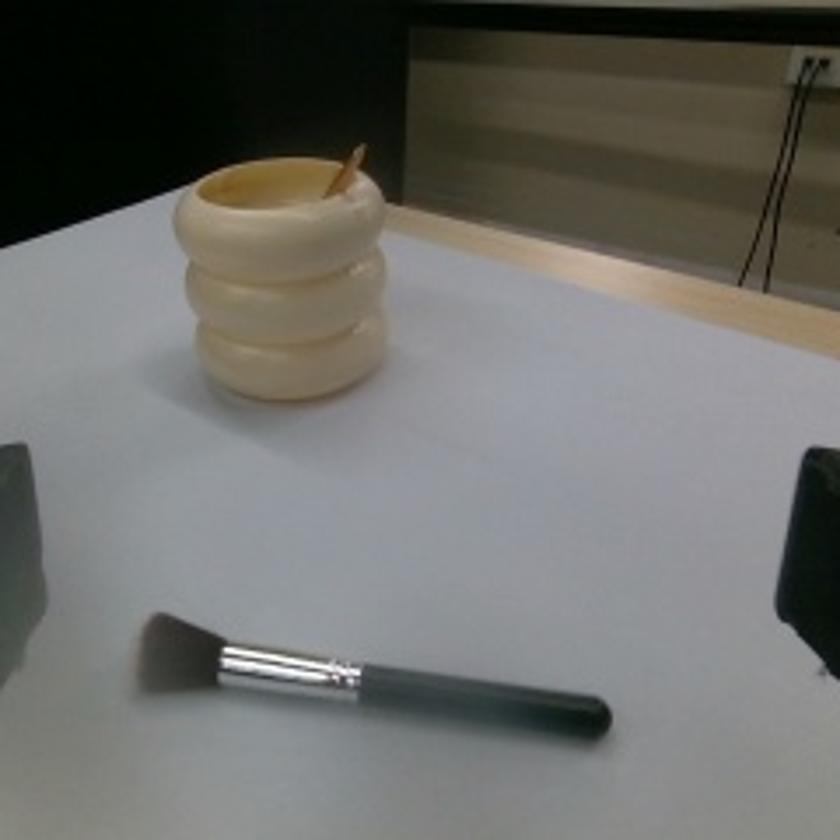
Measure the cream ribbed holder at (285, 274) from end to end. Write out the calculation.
Physical span ≈ 9.6 cm
Edge pixels: (186, 283), (385, 273)
Apparent span = sqrt((385 - 186)^2 + (283 - 273)^2) = 199 px
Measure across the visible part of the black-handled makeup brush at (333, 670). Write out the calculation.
Physical span ≈ 14.4 cm
Edge pixels: (140, 650), (596, 699)
Apparent span = sqrt((596 - 140)^2 + (699 - 650)^2) = 459 px
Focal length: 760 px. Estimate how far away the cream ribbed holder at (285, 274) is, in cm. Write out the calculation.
Depth = focal length * physical span / apparent span = 760 * 9.6 / 199 = 36.7 cm
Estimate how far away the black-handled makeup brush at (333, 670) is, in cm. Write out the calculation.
Depth = focal length * physical span / apparent span = 760 * 14.4 / 459 = 23.8 cm
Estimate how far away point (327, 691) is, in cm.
23.5
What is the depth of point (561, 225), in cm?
160.1
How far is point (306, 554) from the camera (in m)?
0.29
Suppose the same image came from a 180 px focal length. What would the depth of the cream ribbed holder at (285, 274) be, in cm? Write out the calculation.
Depth = focal length * physical span / apparent span = 180 * 9.6 / 199 = 8.7 cm
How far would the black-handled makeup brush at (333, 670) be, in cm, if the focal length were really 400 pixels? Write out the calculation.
Depth = focal length * physical span / apparent span = 400 * 14.4 / 459 = 12.5 cm
